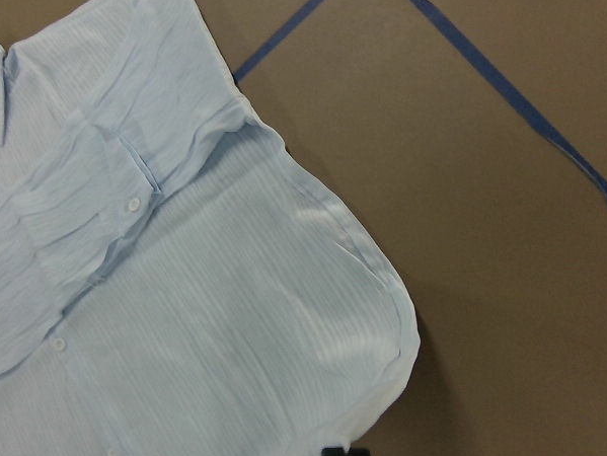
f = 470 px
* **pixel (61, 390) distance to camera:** 16.8 in
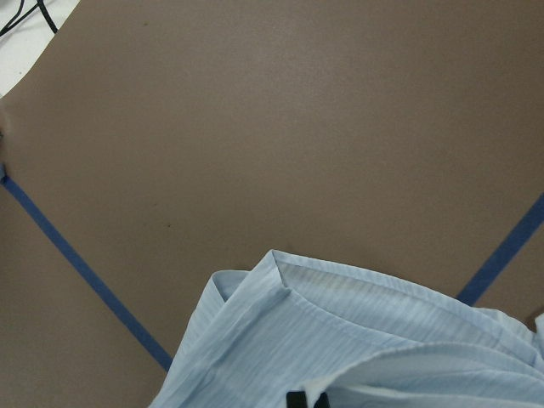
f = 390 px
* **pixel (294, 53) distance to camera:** 11.4 in
